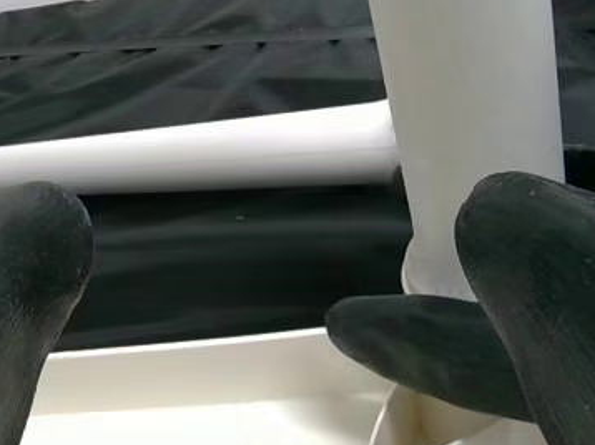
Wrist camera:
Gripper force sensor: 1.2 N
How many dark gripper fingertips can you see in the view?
There are three dark gripper fingertips in view.
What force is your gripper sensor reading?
The gripper force sensor reads 1.2 N.
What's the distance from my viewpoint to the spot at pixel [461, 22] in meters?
0.14 meters
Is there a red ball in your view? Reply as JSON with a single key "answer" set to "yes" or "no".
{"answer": "no"}
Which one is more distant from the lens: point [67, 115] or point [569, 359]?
point [67, 115]
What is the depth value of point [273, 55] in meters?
0.42 meters
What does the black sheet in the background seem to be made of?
It seems to be made of thin plastic or fabric.
